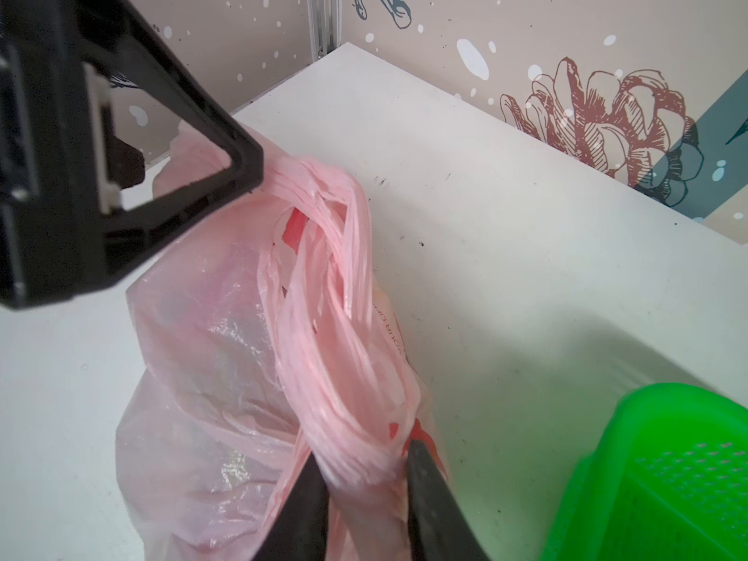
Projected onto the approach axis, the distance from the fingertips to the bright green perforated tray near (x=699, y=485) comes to 8 cm.
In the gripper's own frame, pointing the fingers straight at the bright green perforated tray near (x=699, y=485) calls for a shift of 24 cm to the right and 14 cm down.
